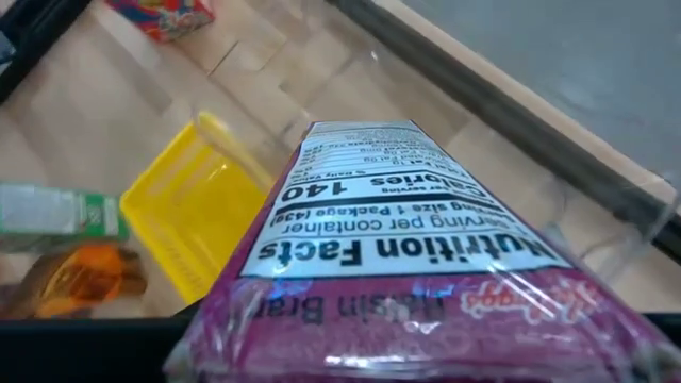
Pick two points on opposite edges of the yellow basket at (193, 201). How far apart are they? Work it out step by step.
Actual size ≈ 11.8 cm
Opposite edges: (153, 255), (247, 154)
Apparent size = sqrt((247 - 153)^2 + (255 - 154)^2) = 138 px
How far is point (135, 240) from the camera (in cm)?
35.4
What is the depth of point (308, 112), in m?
0.33
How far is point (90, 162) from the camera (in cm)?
38.8
